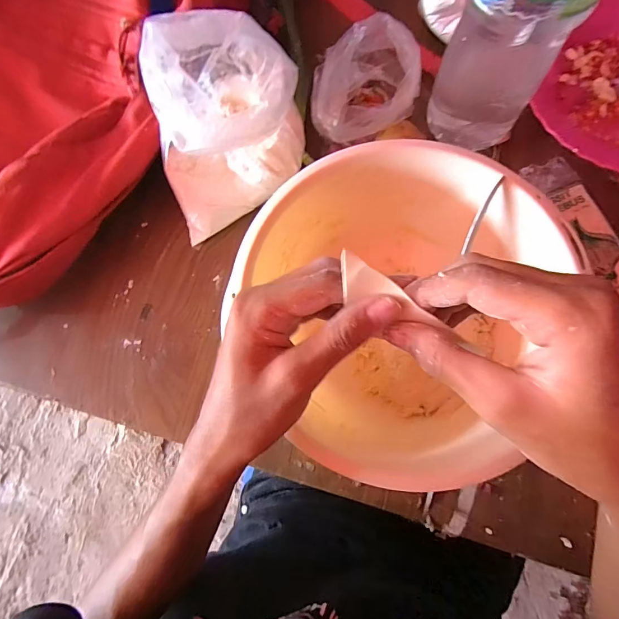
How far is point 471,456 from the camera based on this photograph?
263mm

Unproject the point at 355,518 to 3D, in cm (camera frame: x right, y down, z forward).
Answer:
(5.0, 22.9, 44.2)

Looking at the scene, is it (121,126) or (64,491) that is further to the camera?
(64,491)

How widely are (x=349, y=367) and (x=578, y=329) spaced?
23.2 cm

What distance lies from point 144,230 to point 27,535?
3.703 ft

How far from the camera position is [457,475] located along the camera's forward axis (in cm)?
25.7

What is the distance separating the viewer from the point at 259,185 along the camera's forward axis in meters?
0.360

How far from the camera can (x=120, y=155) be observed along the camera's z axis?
1.159ft

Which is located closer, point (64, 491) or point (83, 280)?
point (83, 280)

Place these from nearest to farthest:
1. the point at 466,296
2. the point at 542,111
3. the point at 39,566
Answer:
the point at 466,296, the point at 542,111, the point at 39,566

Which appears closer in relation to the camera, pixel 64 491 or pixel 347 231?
pixel 347 231

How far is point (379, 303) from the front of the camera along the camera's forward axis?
0.603ft

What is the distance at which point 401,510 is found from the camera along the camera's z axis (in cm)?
34.4

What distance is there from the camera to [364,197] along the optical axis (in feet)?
1.127

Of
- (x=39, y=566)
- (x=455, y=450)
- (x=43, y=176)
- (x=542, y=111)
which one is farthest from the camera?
(x=39, y=566)

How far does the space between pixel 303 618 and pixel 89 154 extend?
400 millimetres

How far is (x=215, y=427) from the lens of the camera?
201 millimetres

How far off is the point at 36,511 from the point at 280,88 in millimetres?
1288

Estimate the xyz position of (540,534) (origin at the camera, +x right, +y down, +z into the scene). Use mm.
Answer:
(190, 184, 332)

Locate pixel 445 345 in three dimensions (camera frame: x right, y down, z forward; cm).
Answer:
(6.2, 1.6, 18.1)

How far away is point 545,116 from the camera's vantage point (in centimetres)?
37.3

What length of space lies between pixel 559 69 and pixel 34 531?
4.869ft

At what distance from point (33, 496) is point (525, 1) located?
143.2 centimetres
